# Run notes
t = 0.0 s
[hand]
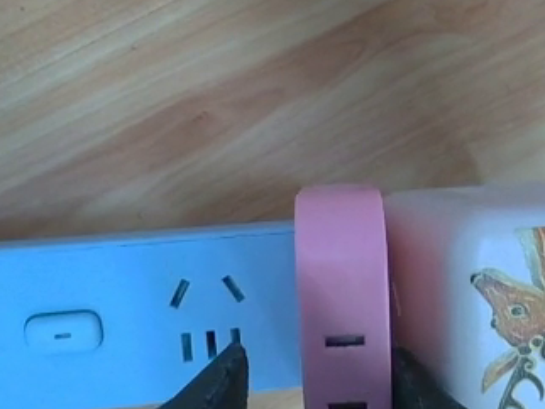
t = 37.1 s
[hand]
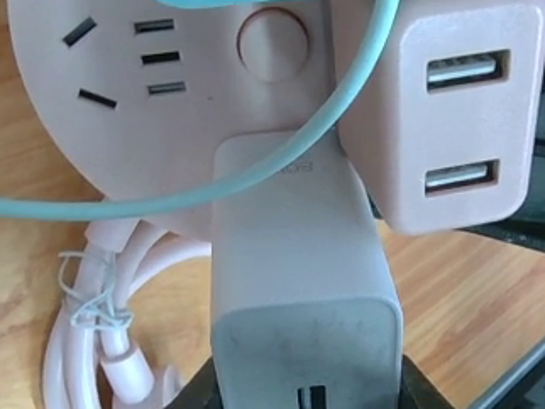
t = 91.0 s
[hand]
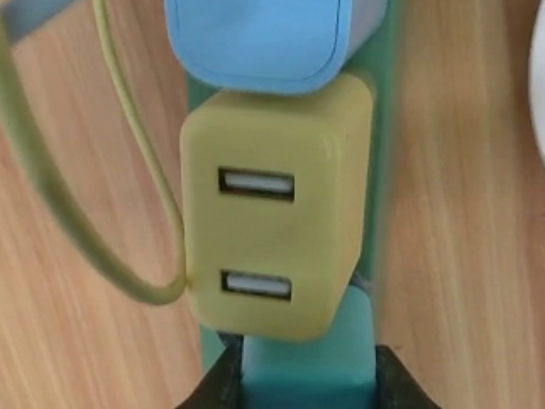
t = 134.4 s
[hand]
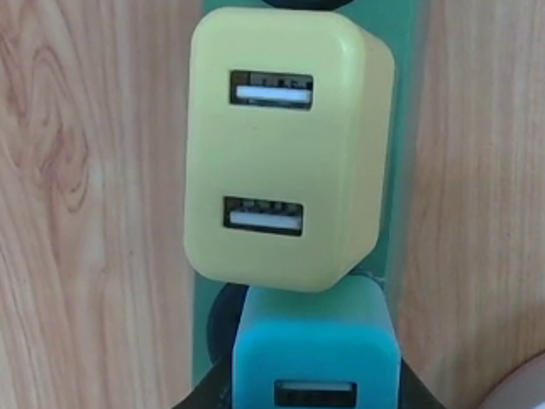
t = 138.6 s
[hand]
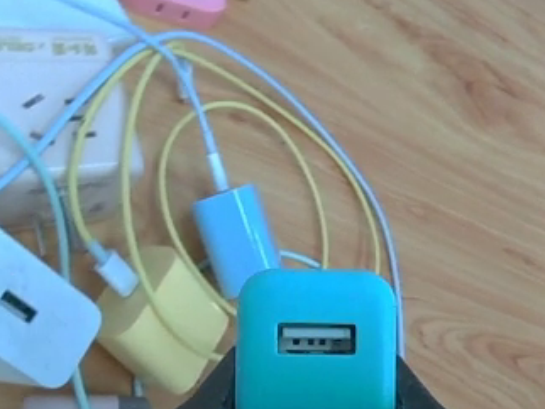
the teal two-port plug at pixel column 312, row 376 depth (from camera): 3.9 inches
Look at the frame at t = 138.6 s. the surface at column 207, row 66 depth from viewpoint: 12.5 inches
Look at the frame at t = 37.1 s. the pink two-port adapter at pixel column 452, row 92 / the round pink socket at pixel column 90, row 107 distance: 3.3 inches
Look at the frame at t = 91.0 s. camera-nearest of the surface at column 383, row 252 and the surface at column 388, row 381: The surface at column 388, row 381
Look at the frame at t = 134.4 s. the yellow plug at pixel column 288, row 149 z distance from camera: 3.8 inches
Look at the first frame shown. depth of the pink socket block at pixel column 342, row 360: 4.5 inches
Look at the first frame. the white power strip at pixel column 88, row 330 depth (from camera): 6.5 inches
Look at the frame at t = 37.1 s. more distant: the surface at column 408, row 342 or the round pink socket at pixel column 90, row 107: The surface at column 408, row 342
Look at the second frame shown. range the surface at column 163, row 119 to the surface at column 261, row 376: 2.7 inches
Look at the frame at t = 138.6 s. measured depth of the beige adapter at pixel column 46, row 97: 9.3 inches
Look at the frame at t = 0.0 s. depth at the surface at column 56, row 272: 6.4 inches
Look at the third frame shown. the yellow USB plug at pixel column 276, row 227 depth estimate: 4.1 inches
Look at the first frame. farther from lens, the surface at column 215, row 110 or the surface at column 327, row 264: The surface at column 215, row 110
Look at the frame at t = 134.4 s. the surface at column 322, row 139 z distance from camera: 3.8 inches
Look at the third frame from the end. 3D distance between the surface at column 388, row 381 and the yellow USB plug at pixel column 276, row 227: 1.5 inches
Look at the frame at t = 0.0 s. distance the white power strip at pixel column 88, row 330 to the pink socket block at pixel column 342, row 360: 3.0 inches
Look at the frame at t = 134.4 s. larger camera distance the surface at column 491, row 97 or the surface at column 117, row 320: The surface at column 117, row 320
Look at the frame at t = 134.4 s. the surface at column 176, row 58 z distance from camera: 7.1 inches
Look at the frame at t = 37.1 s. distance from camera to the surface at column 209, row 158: 6.2 inches
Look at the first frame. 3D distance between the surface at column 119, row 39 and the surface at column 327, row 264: 4.2 inches
